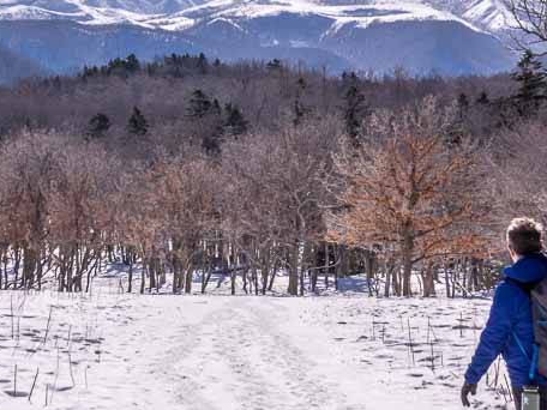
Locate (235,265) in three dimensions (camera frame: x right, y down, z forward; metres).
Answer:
(-3.17, 4.99, 50.12)

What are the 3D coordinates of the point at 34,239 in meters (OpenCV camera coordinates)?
(-14.93, 2.12, 36.51)

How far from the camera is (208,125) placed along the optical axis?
7475 cm

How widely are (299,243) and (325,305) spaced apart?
994 inches

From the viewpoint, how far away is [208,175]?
43453mm

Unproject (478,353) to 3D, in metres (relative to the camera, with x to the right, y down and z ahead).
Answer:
(1.49, 1.10, 4.75)

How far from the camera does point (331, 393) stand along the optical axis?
27.9ft

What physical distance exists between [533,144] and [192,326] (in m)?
30.0

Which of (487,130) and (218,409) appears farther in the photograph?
(487,130)

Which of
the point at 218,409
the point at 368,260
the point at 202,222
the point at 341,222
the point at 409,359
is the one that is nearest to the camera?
the point at 218,409

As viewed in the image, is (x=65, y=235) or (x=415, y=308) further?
(x=65, y=235)

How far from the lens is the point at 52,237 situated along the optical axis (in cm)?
3727

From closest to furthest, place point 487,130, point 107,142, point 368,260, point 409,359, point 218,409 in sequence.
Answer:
point 218,409, point 409,359, point 368,260, point 487,130, point 107,142

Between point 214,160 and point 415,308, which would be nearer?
point 415,308

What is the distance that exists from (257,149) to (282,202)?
5696mm

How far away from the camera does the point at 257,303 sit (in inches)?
775

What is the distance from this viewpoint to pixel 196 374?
9179 mm

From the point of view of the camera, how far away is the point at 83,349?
10.3 m

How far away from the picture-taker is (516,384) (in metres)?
4.63

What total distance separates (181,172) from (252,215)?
5.67 m

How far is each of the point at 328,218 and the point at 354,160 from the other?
561cm

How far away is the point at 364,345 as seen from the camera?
11982mm

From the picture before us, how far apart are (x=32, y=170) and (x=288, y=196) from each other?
16999mm
